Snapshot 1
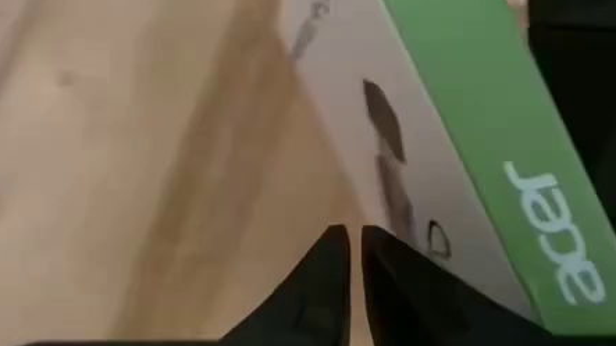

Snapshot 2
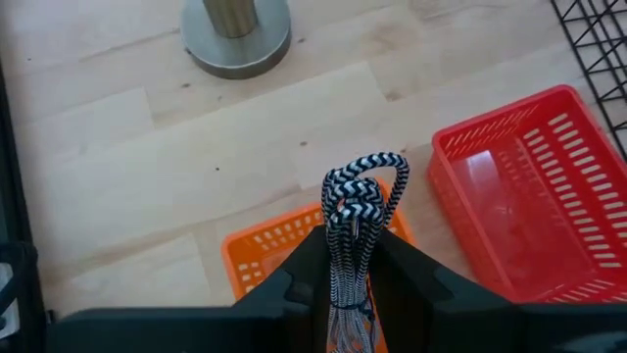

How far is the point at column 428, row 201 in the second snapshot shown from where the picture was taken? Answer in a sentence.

From where the picture was taken, the point at column 428, row 201 in the second snapshot shown is about 261 mm away.

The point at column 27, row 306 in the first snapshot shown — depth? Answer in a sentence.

The picture puts the point at column 27, row 306 in the first snapshot shown at a depth of 107 mm.

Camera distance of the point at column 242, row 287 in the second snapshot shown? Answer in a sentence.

The picture puts the point at column 242, row 287 in the second snapshot shown at a depth of 207 mm.

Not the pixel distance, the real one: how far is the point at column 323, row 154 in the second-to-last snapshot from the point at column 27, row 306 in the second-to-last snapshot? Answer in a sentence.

The point at column 323, row 154 in the second-to-last snapshot and the point at column 27, row 306 in the second-to-last snapshot are 86 mm apart.

